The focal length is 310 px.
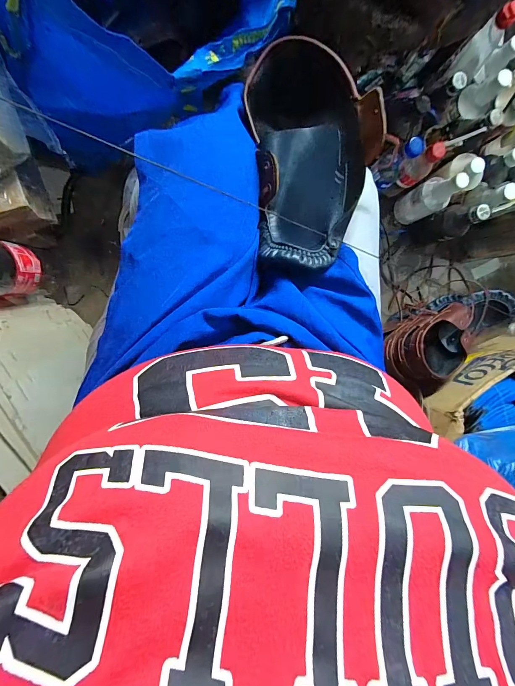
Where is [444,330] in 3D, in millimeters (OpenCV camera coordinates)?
(407, -27, 681)

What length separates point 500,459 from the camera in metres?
0.541

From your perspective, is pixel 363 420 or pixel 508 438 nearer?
pixel 363 420

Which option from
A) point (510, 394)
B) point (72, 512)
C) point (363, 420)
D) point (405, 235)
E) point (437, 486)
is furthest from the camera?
point (405, 235)

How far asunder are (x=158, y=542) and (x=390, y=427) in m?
0.137

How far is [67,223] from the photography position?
67.6 centimetres

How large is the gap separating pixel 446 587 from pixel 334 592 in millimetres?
47

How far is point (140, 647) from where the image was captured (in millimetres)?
103

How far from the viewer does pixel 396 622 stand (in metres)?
0.122

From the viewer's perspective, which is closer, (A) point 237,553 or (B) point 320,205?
(A) point 237,553

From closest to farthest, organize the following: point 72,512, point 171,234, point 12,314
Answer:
point 72,512
point 171,234
point 12,314

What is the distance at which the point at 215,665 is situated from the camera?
0.352ft

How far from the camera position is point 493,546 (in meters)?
0.133

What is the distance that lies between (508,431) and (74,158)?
3.320ft

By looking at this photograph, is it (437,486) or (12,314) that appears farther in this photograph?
(12,314)

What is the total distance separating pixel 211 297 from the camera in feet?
1.002

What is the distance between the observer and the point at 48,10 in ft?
1.106

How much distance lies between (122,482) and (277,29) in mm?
566

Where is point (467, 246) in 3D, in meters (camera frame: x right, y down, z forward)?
(0.532, -0.244, 0.792)

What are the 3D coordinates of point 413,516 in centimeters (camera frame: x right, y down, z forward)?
(6.8, 7.5, 13.5)

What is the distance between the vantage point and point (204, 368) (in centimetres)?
21.8

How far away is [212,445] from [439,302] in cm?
72.6

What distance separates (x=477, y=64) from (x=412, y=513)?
0.878 meters
